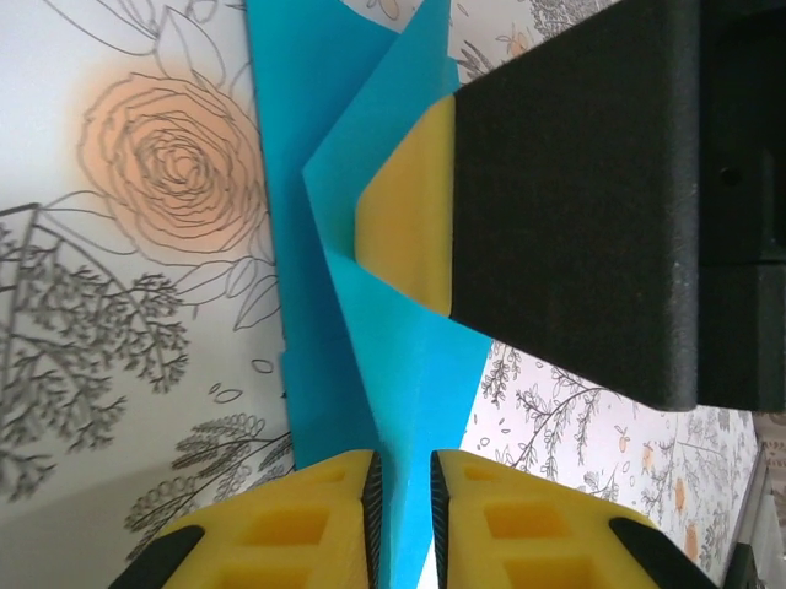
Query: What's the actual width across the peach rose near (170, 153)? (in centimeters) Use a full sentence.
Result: The width across the peach rose near (170, 153) works out to 3.8 cm.
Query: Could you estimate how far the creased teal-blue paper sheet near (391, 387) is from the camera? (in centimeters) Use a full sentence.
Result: From where the picture was taken, the creased teal-blue paper sheet near (391, 387) is about 11.6 cm away.
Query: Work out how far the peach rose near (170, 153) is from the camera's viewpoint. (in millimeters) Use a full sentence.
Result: The estimated depth of the peach rose near (170, 153) from the camera is 99 mm.
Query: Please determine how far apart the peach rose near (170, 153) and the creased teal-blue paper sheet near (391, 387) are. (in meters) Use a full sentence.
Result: A straight line from the peach rose near (170, 153) to the creased teal-blue paper sheet near (391, 387) would be 0.071 m long.
